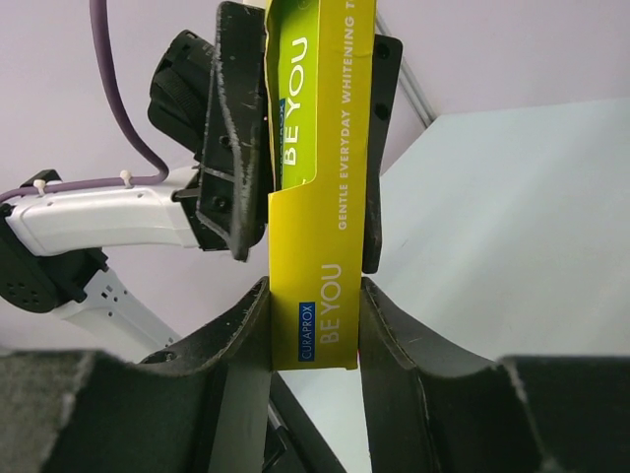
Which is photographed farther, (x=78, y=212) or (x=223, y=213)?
(x=78, y=212)

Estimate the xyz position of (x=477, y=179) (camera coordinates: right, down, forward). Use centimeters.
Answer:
(28.3, -10.5, 68.4)

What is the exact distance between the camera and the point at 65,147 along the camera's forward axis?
2.203 feet

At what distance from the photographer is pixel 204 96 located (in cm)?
25.5

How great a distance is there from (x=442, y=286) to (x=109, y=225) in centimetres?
43.9

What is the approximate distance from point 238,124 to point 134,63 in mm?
673

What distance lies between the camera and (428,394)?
1.91 inches

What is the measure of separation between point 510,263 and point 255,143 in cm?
46.7

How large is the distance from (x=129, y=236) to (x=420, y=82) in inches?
31.17

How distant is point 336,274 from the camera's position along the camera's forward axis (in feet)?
0.41

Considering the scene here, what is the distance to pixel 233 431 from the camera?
73 mm

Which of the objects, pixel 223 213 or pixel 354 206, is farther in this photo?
pixel 223 213

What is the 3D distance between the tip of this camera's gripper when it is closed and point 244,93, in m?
0.09

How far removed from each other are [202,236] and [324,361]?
22.4cm

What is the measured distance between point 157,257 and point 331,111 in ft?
2.47

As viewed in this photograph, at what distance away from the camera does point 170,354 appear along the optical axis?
0.07 metres

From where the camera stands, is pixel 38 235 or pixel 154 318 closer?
pixel 38 235

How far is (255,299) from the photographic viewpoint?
0.370 ft

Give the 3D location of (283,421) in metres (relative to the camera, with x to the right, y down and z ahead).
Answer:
(-0.053, 0.274, 0.575)

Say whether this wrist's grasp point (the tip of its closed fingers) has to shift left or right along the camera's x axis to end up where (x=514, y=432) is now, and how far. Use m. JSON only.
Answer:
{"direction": "right", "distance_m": 0.019}

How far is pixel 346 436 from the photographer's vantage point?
0.49 meters

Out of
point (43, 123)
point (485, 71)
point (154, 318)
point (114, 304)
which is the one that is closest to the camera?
point (114, 304)

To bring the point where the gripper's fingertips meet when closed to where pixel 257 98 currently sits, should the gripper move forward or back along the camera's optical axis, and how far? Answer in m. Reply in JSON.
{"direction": "forward", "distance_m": 0.019}

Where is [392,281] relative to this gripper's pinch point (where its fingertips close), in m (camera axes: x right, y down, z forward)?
(0.123, 0.054, 0.493)

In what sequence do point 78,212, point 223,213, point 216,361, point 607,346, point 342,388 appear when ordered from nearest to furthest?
point 216,361 < point 223,213 < point 78,212 < point 607,346 < point 342,388

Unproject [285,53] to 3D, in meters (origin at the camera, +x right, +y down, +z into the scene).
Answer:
(-0.011, -0.059, 0.123)

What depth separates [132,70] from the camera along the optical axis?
2.276 ft
